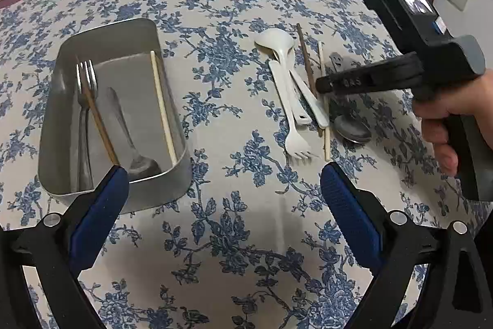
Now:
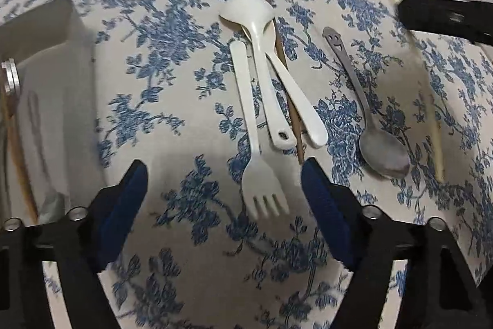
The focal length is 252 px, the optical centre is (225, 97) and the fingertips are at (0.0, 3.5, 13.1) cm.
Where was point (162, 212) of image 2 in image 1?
[231, 166]
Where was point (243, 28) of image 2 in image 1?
[273, 52]
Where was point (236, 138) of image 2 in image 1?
[278, 120]
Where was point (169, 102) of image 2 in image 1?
[229, 98]
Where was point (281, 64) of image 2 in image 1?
[299, 76]
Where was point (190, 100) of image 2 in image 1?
[244, 97]
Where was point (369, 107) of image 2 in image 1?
[364, 104]
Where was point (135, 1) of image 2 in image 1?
[190, 29]
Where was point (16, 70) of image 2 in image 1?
[93, 71]
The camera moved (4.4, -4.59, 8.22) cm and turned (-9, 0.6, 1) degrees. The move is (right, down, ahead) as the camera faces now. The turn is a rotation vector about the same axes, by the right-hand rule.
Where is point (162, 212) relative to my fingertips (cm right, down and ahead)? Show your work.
In image 1: (231, 166)
Lens distortion: too large to triangulate
Estimated depth ≈ 14.3 cm
Right of the camera ≈ -3.9 cm
Down from the camera ≈ 7.3 cm
From the fingertips = (right, down, depth) − fingertips = (-3.9, 7.3, 14.3) − (0.0, 3.5, 13.1) = (-3.9, 3.8, 1.2) cm
Would closing now pinch that exact spot? no
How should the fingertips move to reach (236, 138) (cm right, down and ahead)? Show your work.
In image 1: (278, 120)
Lens distortion: small
Without the rotation = (278, 120) rotated by (9, -0.6, -1) degrees = (275, 79)
Shift in y = 79 − 138 = -59 px
Pixels from centre = 79 − 97 = -18 px
Depth = (focal length × move down − pixels from centre × move ahead) / shift = (252 × (-4.59) − (-18) × 8.22) / (-59) = (-1156.68 − (-147.96)) / (-59) = -1008.72 / (-59) = 17.1 cm
Right of the camera = (x − centre x) × depth / focal length = (236 − 225) × 17.1 / 252 = 0.7 cm
Down from the camera = (y − centre y) × depth / focal length = (138 − 97) × 17.1 / 252 = 2.8 cm
From the fingertips = (right, down, depth) − fingertips = (0.7, 2.8, 17.1) − (0.0, 3.5, 13.1) = (0.7, -0.7, 4.0) cm
Would closing now pinch that exact spot? no
